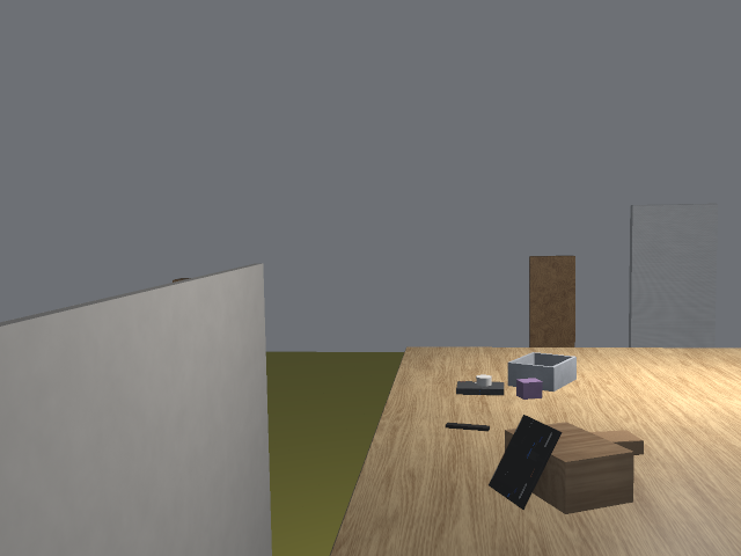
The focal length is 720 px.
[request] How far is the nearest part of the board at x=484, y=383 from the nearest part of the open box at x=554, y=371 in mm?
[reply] 20 millimetres
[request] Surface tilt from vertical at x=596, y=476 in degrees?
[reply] 0 deg
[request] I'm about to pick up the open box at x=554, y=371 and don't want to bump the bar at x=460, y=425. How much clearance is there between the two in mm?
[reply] 259 millimetres
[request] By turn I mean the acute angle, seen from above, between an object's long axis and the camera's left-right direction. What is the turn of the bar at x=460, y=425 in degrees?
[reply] 19 deg
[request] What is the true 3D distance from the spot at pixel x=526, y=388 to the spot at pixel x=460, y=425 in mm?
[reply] 209 millimetres
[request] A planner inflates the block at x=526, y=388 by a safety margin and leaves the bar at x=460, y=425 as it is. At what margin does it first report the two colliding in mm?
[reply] 184 millimetres
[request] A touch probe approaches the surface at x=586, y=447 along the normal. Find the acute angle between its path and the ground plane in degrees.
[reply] 90 deg
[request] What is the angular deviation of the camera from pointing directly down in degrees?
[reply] 85 deg
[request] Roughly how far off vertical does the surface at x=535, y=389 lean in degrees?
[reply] 0 deg
